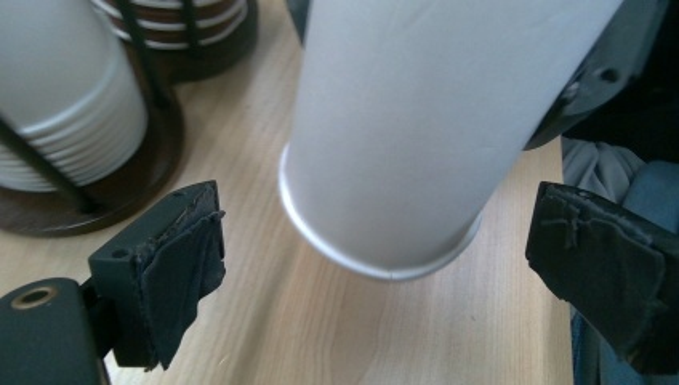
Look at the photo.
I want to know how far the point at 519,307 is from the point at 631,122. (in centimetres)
20.9 centimeters
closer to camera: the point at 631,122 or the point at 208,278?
The point at 208,278
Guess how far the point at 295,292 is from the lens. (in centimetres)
17.2 centimeters
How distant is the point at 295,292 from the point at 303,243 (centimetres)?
2.6 centimeters
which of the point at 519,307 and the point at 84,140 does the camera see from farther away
The point at 519,307
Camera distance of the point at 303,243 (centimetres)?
18.4 centimeters
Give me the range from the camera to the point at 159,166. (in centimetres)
17.2 centimeters
